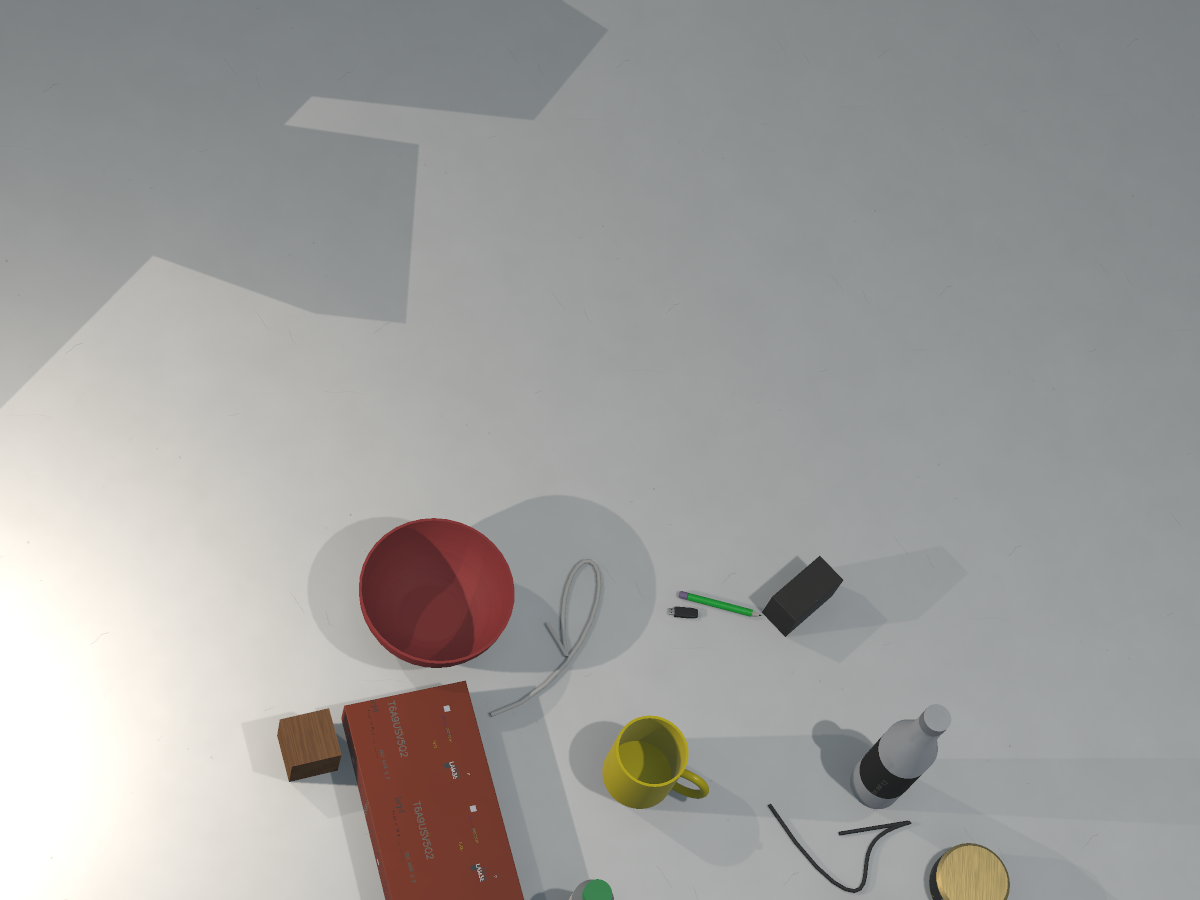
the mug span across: 0.1 m
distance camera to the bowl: 2.6 m
